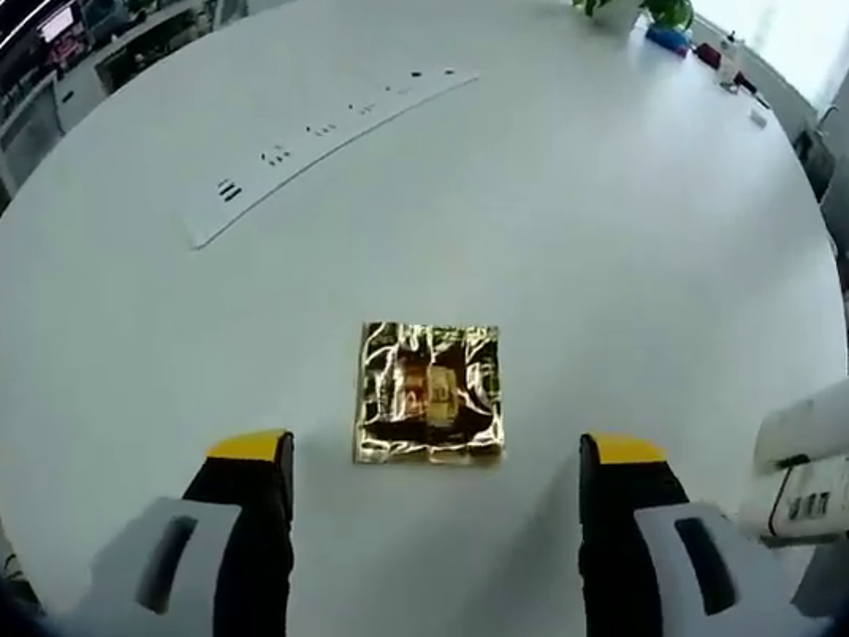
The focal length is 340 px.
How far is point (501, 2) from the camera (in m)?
0.51
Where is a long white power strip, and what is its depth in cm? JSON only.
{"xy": [220, 198], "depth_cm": 19.2}
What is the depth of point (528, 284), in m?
0.17
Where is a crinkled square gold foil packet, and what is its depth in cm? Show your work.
Pixel: (428, 385)
Opposite edges: (358, 392), (499, 392)
Span in the image = 499 - 358 = 141 px
Physical span ~ 6.2 cm
Depth = focal length * physical span / span in the image = 340 * 6.2 / 141 = 15.0 cm
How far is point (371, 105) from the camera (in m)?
0.25
